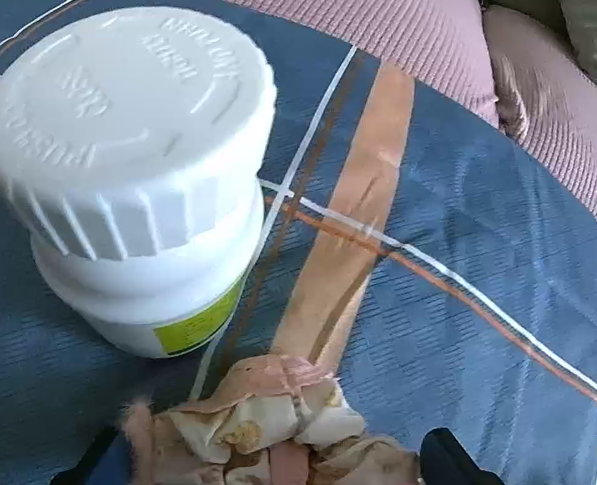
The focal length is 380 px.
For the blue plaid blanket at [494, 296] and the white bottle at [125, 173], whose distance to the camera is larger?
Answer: The blue plaid blanket
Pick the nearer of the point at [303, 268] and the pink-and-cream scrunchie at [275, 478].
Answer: The pink-and-cream scrunchie at [275, 478]
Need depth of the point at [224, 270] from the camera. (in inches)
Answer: About 3.1in
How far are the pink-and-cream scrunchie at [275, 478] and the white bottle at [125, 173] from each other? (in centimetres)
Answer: About 9.1cm
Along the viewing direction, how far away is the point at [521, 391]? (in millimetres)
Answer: About 151mm
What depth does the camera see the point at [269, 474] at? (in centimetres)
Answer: About 9.4cm
